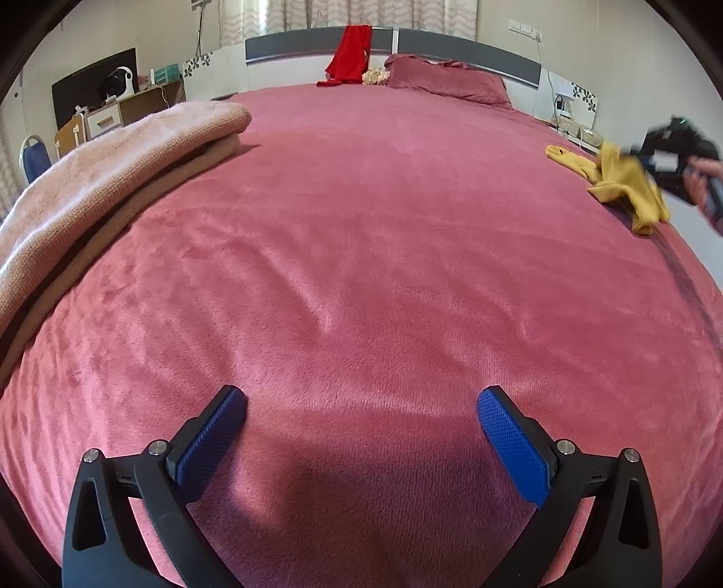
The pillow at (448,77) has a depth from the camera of 1043 mm.
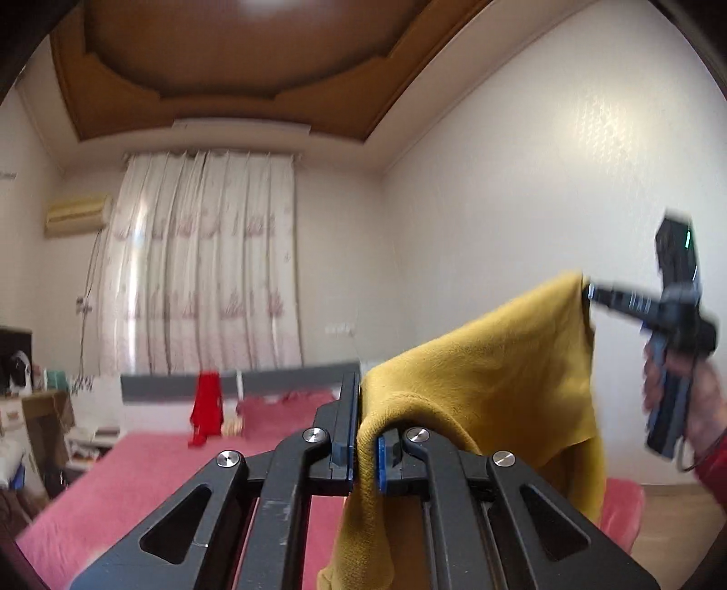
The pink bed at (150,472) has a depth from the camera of 843 mm.
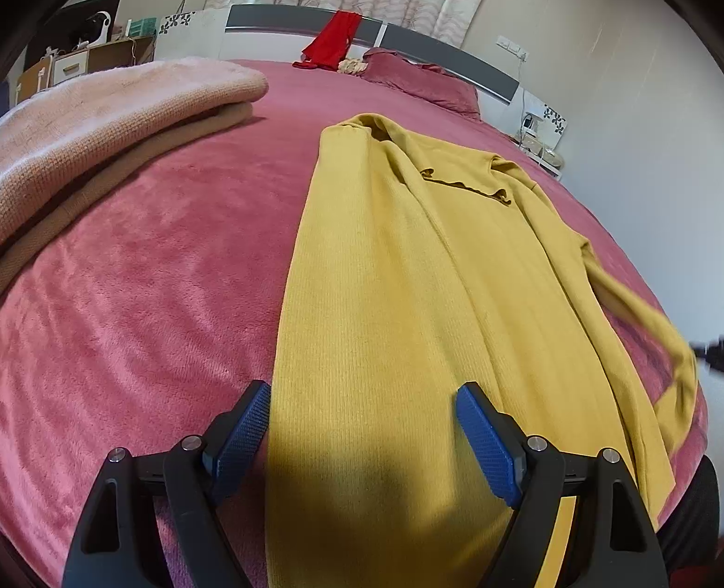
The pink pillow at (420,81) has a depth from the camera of 1213 mm.
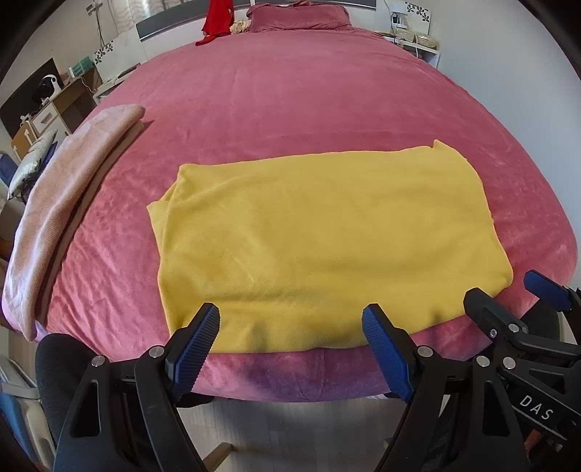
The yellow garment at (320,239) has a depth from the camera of 210 mm.
